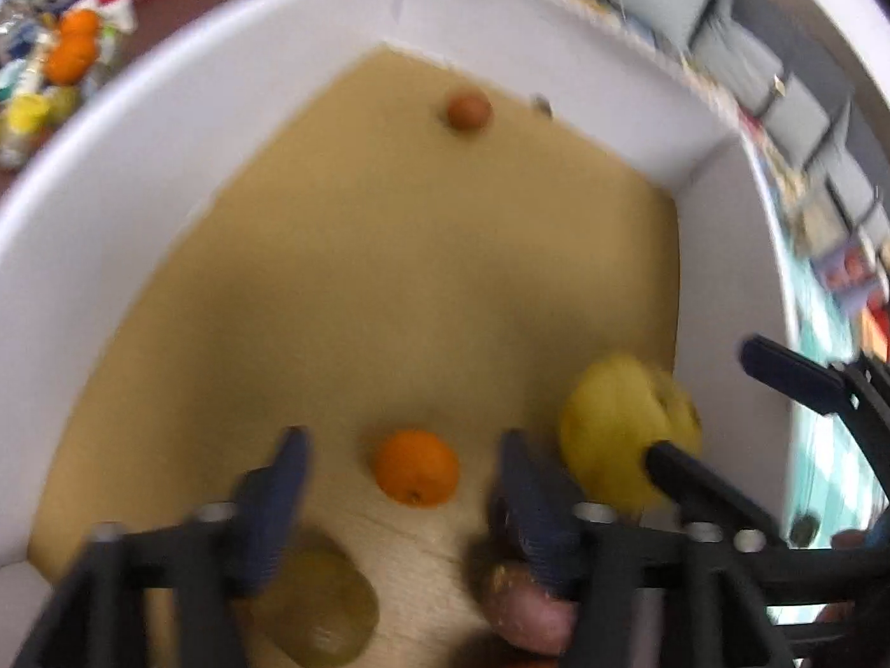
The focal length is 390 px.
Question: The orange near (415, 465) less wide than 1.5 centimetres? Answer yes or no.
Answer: No

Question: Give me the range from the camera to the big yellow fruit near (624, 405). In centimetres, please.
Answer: 13.6 centimetres

